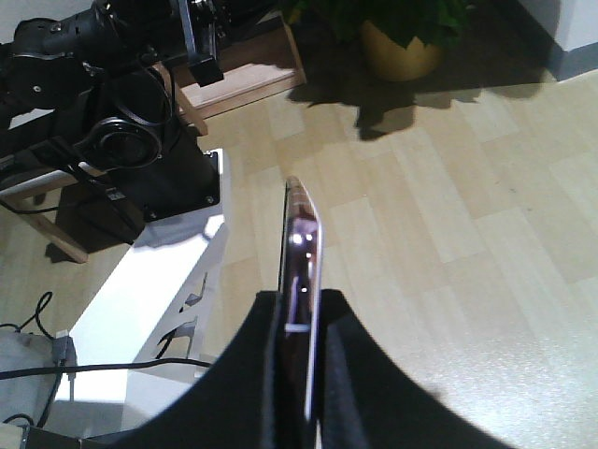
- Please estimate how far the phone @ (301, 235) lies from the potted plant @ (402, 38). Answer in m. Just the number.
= 1.31
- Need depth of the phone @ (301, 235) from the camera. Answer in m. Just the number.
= 0.11
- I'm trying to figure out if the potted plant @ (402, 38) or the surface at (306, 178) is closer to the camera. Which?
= potted plant @ (402, 38)
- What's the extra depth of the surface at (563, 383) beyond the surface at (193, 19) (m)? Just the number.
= 0.67
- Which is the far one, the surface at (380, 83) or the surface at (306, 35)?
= surface at (306, 35)
